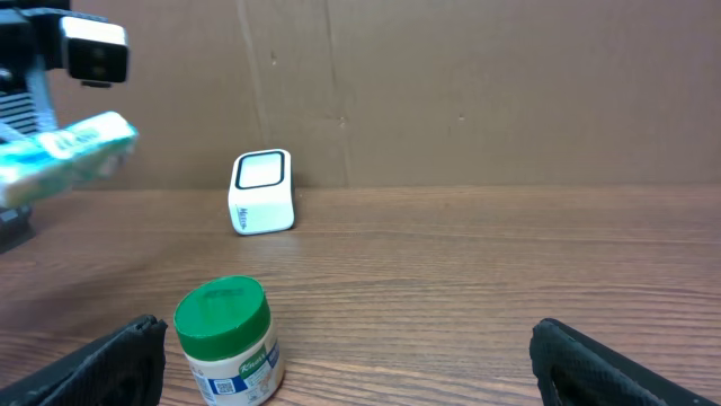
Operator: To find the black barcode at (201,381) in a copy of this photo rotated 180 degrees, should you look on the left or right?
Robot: right
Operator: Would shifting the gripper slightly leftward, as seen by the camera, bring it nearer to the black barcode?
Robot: yes
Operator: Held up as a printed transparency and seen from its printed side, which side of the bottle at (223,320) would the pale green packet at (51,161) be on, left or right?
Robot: left
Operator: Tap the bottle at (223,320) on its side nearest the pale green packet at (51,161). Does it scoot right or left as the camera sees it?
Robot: right
